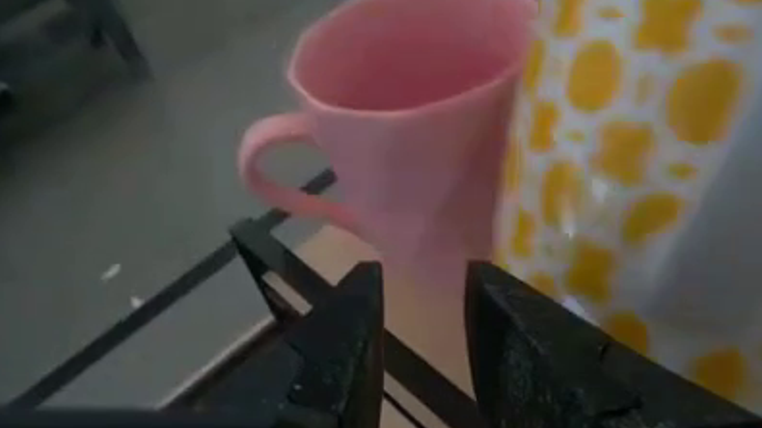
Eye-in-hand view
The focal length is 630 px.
Input: How far apart are the fingertips and the pink mug? Tell me briefly.
Output: The pink mug sits 8.6 centimetres from the gripper's fingertips.
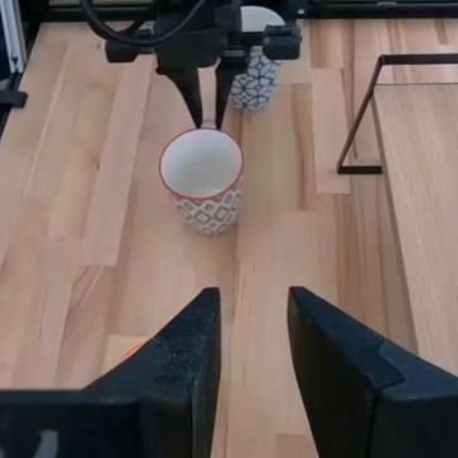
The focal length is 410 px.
Input: How far apart are the fingertips and the blue-patterned mug located at (257, 79)? Tell me briefly.
Output: The blue-patterned mug located at (257, 79) sits 44.4 centimetres from the gripper's fingertips.
